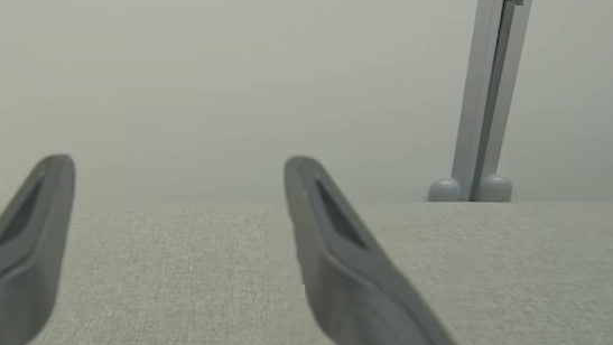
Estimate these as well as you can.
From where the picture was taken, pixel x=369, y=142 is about 73.7 centimeters away.
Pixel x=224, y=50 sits 66.8 centimeters from the camera.
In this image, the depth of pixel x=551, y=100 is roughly 74.5 centimeters.
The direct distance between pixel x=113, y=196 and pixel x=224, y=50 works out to 26.0 centimeters.
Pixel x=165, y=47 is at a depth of 65.9 centimeters.
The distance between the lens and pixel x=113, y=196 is 73.7 centimeters.
